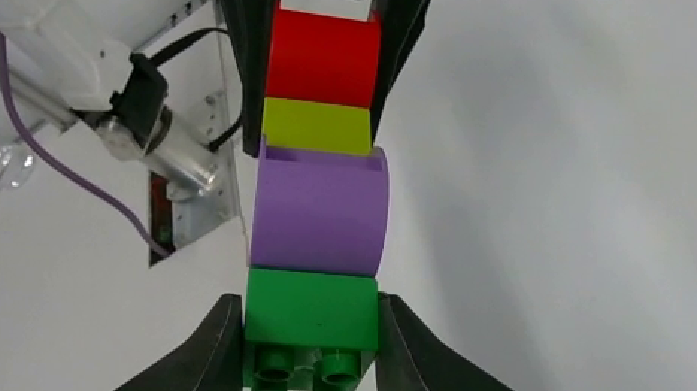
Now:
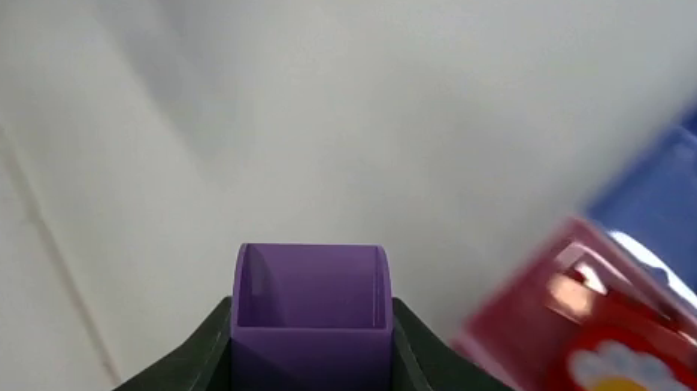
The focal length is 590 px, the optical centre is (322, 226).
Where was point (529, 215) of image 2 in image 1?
out of view
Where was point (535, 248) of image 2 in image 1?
out of view
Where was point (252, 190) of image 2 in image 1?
out of view
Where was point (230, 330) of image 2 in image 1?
on the gripper
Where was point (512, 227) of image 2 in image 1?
out of view
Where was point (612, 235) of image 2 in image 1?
out of view
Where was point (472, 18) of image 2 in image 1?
out of view
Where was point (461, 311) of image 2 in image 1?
out of view
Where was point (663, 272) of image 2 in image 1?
out of view
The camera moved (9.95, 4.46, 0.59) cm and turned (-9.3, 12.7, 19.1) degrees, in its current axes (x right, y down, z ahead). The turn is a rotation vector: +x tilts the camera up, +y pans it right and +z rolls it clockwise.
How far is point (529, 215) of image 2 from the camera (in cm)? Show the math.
Same point in image 1: out of view, so can't triangulate
Estimated depth ≈ 33.0 cm
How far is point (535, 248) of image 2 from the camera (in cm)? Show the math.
Same point in image 1: out of view, so can't triangulate
Estimated depth ≈ 32.6 cm
